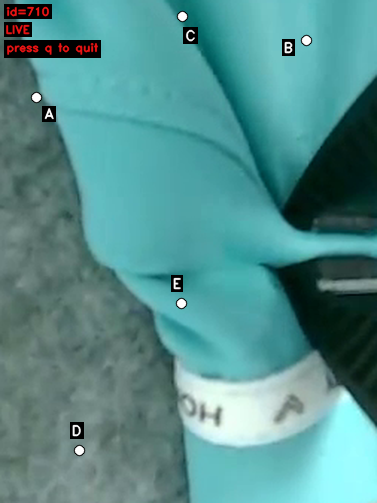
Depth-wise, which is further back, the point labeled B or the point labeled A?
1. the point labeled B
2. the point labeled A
1

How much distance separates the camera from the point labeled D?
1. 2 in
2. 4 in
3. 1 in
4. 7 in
2

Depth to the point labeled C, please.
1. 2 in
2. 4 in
2

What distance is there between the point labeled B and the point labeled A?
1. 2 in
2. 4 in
1

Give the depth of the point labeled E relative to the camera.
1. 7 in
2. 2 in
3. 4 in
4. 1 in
3

